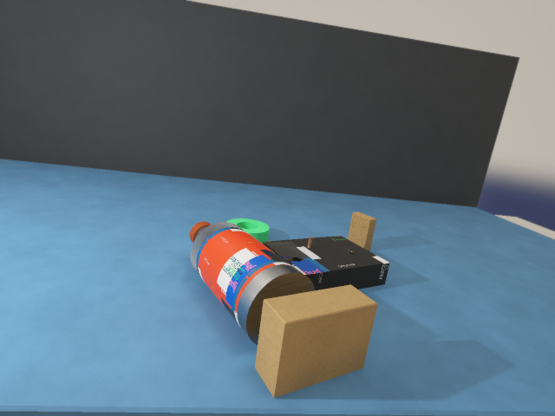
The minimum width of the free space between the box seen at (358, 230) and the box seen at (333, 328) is 24.2 cm.
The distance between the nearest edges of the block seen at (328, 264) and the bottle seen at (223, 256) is 2.7 cm.
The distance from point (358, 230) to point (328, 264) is 16.0 cm.
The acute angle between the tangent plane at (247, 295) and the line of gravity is 27 degrees.
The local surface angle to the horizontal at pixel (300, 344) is 90 degrees.
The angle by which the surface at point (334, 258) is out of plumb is 90 degrees.
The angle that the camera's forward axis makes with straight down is 75 degrees.
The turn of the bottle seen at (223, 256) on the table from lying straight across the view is 57 degrees.
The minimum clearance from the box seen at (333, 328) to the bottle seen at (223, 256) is 1.4 cm.
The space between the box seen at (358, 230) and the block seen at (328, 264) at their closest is 4.9 cm.
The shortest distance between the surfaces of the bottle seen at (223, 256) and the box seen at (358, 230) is 20.6 cm.
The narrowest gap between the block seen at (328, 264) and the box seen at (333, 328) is 7.2 cm.
